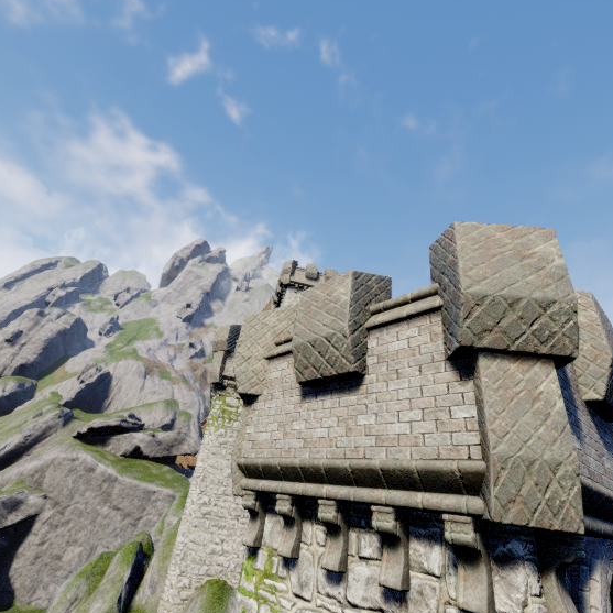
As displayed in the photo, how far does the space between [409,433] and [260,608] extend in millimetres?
4006

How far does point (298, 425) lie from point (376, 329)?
2.17 meters

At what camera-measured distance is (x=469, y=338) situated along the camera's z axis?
4.18m

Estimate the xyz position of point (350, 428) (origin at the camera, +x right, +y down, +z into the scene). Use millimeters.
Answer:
(675, 1838, 5373)

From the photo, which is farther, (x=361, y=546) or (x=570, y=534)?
(x=361, y=546)

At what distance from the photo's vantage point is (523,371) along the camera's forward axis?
13.4 ft

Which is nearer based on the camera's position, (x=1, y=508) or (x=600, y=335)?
(x=600, y=335)

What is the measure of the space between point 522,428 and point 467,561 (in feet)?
5.17

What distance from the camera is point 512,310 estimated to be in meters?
4.19

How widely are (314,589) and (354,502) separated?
156 centimetres

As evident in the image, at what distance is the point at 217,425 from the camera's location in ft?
72.5

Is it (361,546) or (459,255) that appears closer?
(459,255)

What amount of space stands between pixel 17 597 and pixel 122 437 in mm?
20455

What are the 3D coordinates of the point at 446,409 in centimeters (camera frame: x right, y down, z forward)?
(174, 128, 439)

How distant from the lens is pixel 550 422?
3.81m

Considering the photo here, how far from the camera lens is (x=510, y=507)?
3567 mm

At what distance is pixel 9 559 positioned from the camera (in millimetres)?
48025

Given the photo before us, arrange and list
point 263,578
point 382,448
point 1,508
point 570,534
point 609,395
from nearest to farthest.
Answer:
point 570,534
point 382,448
point 609,395
point 263,578
point 1,508

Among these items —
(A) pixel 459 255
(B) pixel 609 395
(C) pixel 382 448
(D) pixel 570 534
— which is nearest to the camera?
(D) pixel 570 534

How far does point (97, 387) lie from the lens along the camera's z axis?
8069 centimetres

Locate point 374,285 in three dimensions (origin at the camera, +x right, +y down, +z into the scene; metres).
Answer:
(1.28, -0.39, 6.51)

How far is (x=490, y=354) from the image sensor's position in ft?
13.8

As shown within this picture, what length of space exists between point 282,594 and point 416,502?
305 centimetres
